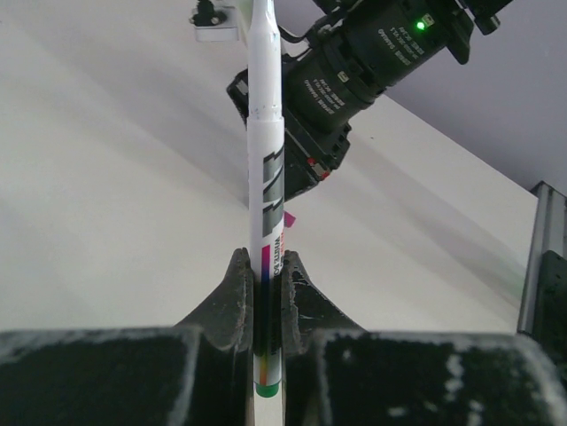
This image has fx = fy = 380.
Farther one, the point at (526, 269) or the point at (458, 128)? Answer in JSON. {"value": "point at (458, 128)"}
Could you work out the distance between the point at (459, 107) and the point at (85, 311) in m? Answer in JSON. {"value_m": 0.655}
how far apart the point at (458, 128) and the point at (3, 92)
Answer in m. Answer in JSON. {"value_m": 0.661}
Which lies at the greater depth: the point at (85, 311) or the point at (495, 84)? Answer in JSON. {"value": "point at (495, 84)"}
